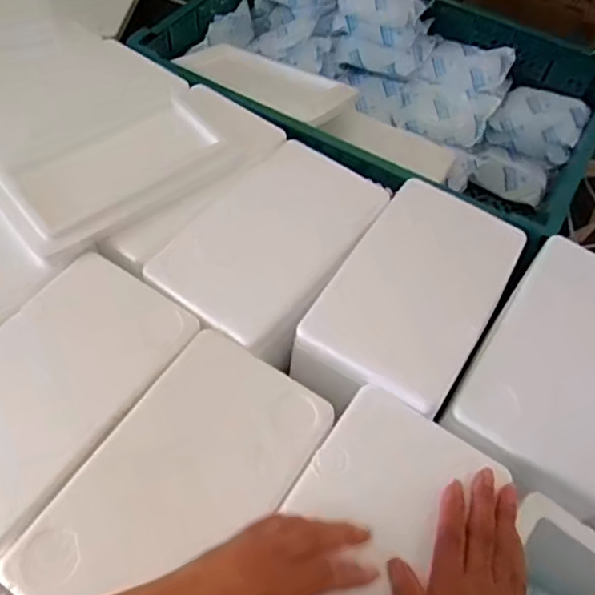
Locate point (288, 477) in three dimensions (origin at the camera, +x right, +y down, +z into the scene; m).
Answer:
(-0.007, 0.145, 0.474)

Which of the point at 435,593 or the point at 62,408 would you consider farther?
the point at 62,408

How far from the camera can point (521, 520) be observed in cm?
48.8

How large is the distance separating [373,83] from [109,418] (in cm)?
67.0

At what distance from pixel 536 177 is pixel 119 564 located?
75.1 centimetres

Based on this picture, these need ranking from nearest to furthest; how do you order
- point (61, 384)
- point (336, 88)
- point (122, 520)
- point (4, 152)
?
point (122, 520) → point (61, 384) → point (4, 152) → point (336, 88)

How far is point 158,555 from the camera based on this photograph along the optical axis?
0.435 m

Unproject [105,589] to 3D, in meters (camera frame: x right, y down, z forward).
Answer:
(-0.138, 0.210, 0.419)

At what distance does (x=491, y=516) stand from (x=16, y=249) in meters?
0.484

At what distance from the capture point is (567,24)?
3.243 ft

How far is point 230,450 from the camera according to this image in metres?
0.482

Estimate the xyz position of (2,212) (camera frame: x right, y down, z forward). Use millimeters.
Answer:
(-295, -85, 576)

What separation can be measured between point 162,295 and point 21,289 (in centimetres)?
13.1

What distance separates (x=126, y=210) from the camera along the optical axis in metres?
0.613

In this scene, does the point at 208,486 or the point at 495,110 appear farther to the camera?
the point at 495,110

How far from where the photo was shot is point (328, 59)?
92.0 cm

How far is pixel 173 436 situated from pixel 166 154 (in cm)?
34.7

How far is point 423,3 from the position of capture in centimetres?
88.8

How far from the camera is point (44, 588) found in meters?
0.413

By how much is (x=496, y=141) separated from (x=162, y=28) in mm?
513

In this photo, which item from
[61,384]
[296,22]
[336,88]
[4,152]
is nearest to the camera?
[61,384]

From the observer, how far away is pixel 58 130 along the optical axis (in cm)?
67.2

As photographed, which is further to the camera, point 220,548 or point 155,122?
point 155,122
